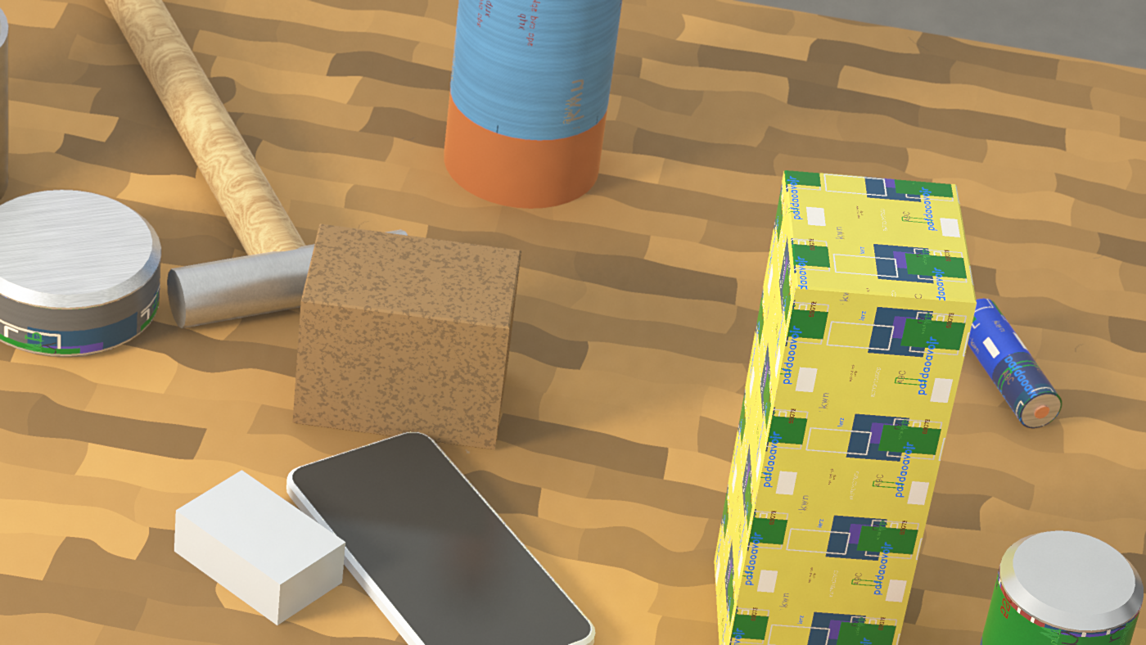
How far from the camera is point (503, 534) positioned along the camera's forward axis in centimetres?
136.0

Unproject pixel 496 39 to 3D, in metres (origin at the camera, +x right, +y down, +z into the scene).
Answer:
(-0.035, -0.131, 1.506)

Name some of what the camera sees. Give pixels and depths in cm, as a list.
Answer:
- box [843,411]: 122.6 cm
- can [75,273]: 142.5 cm

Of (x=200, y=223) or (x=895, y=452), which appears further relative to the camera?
(x=200, y=223)

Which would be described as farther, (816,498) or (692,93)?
(692,93)

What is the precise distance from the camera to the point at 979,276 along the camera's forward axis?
1.554 metres

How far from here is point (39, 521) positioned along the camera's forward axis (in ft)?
4.424

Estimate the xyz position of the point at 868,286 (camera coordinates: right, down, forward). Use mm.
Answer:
(108, -13, 1194)

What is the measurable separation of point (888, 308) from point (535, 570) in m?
0.226

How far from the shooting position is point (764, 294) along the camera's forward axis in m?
1.276

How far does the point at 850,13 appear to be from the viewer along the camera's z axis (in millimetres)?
3498

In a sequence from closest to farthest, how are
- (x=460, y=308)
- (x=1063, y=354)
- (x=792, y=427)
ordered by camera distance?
(x=792, y=427) → (x=460, y=308) → (x=1063, y=354)

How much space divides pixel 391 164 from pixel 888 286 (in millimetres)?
435

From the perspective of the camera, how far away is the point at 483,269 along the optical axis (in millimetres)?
1403

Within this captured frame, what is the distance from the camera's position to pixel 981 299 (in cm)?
150.4

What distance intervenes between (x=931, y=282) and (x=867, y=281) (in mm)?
24

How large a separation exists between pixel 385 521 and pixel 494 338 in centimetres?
9.0

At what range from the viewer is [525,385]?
145.3 cm
